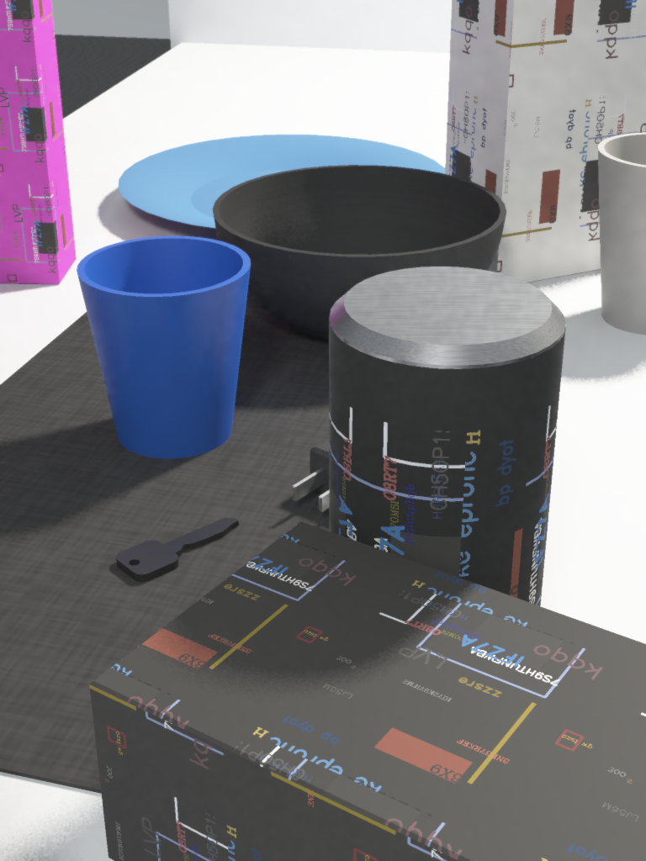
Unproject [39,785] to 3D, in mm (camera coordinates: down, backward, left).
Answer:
(101, -368, 80)

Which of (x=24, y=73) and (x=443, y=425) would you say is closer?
(x=443, y=425)

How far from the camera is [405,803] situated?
0.911ft

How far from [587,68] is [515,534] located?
1.254ft

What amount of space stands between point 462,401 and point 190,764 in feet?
0.378

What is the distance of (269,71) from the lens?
1.186 meters

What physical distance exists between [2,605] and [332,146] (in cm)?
54.8

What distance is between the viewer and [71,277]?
72.5 centimetres

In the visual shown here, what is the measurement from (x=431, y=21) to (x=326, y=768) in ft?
3.517

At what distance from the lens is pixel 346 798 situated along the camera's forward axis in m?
0.279

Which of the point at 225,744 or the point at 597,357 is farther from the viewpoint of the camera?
the point at 597,357

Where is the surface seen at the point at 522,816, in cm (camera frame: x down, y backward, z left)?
(8.2, -27.4, -4.2)

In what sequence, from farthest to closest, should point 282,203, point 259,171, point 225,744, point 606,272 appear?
point 259,171 > point 282,203 > point 606,272 > point 225,744

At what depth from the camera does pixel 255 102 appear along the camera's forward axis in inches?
42.68

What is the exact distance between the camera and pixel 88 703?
0.398 metres

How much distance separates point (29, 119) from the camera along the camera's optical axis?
2.203 ft

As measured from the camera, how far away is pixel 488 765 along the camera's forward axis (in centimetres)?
28.8
